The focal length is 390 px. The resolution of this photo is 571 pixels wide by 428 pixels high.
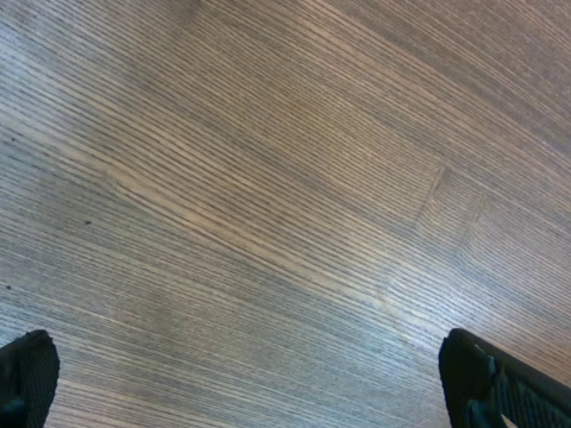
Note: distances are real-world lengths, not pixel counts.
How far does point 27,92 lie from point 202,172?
8.7 centimetres

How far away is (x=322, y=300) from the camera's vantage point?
219 millimetres

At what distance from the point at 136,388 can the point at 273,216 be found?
11.2 centimetres

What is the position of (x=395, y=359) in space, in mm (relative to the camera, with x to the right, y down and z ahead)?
(66, 88, 238)

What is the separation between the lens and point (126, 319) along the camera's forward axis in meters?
0.185

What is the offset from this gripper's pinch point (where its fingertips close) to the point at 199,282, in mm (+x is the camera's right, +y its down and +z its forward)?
(-35, 1, 101)

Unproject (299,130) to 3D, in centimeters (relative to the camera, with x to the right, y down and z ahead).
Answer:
(0.7, -4.4, 20.7)

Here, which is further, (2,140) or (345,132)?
(345,132)

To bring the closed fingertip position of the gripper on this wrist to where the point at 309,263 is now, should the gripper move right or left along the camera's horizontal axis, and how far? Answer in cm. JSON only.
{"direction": "right", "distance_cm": 2.2}

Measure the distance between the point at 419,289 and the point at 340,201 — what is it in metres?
0.075

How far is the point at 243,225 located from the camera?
0.658ft

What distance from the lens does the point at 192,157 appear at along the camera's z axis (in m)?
0.189

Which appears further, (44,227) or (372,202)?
(372,202)

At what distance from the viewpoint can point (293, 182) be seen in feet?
0.682

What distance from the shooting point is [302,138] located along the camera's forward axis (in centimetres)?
20.8

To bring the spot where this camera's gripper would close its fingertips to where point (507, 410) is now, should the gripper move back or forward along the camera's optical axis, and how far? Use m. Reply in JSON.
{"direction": "back", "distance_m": 0.019}

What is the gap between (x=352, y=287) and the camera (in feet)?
0.736

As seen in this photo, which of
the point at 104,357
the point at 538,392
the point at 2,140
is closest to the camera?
the point at 538,392

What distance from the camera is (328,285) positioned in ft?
0.720

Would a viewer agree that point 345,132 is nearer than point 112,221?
No

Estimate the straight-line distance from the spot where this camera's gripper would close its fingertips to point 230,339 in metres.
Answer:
0.115

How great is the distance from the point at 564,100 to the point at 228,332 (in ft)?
0.842

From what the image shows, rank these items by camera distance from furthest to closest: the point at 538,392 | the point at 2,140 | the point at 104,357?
the point at 104,357 > the point at 2,140 > the point at 538,392

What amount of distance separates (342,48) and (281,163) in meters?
0.071

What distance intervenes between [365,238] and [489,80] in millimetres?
124

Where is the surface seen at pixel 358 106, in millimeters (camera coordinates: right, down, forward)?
(40, -59, 217)

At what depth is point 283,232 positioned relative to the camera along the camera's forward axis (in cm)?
20.8
